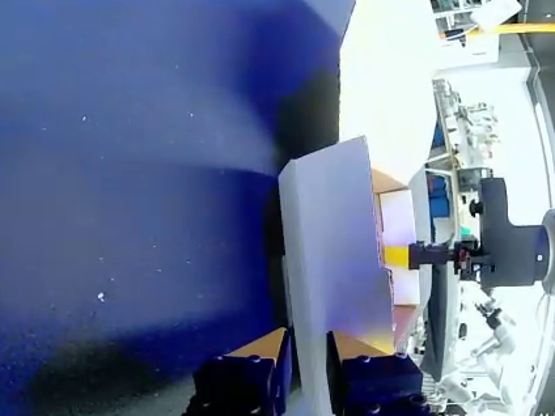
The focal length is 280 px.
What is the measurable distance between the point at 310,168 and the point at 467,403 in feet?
6.255

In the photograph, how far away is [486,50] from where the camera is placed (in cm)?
276.0

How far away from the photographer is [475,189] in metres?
3.401

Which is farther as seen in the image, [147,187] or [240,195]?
[240,195]

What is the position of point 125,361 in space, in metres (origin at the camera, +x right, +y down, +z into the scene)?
(-0.058, 0.054, 0.079)

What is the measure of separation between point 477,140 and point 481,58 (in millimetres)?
1476

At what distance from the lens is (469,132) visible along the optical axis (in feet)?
12.411

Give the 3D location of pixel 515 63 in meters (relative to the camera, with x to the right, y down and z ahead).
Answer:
(3.742, -2.534, 2.789)

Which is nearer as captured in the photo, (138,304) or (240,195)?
(138,304)

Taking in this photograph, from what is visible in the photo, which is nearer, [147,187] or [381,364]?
[381,364]

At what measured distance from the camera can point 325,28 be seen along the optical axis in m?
0.248

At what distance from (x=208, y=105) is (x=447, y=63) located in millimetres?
4725

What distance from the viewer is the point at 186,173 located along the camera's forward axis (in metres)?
0.114

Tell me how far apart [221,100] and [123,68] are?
5.5 centimetres

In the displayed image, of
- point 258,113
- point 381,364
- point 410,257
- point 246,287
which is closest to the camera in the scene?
point 381,364

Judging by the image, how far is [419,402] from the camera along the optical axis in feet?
0.183

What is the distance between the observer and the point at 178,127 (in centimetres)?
11.2

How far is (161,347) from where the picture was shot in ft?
0.303

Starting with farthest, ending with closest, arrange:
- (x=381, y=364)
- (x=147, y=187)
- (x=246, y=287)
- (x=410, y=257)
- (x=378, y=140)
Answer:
(x=410, y=257), (x=378, y=140), (x=246, y=287), (x=147, y=187), (x=381, y=364)

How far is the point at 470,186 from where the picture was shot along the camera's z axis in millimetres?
3454

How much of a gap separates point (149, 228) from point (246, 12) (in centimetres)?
15.0

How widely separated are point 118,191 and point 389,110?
0.559ft

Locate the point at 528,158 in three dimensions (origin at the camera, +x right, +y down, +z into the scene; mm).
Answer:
(4122, -948, 3156)
